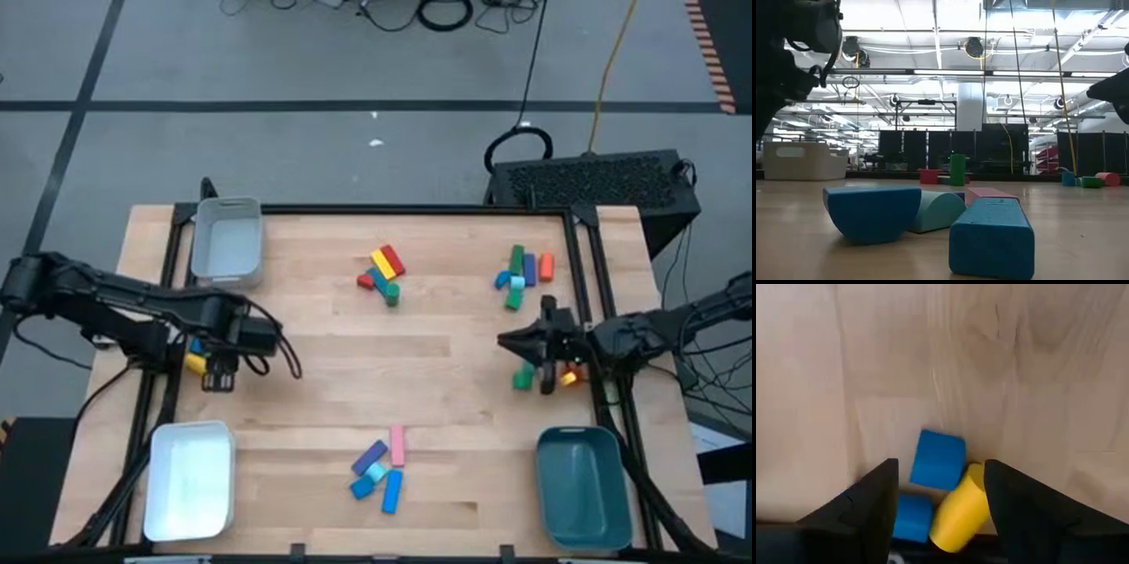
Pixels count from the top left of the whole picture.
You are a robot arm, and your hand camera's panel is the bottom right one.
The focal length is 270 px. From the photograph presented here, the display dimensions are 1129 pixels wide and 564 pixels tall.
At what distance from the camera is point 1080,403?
16.9cm

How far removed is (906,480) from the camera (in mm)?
200

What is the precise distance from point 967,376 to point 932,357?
0.02 meters

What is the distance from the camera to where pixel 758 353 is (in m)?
0.16

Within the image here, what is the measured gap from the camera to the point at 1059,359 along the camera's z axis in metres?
0.16

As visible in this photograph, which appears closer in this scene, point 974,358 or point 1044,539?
point 1044,539

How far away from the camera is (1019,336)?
15.1 cm

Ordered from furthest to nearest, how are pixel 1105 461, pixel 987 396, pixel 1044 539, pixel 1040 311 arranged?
pixel 1105 461, pixel 987 396, pixel 1040 311, pixel 1044 539

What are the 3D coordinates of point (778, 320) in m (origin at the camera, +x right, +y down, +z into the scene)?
(-0.094, -0.059, 0.148)

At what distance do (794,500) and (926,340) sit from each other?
17.1cm

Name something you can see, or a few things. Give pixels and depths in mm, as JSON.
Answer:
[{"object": "yellow cylinder", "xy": [962, 515], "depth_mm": 178}]

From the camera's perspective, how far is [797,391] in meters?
0.17

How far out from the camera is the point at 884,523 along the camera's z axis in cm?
7.9

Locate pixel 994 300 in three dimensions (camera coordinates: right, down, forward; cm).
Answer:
(2.6, -6.3, 14.2)

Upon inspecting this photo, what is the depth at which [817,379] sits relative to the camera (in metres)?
0.16

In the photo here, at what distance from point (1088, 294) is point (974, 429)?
0.09 meters

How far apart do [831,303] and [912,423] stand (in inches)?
3.30

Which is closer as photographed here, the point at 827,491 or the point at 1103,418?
the point at 1103,418
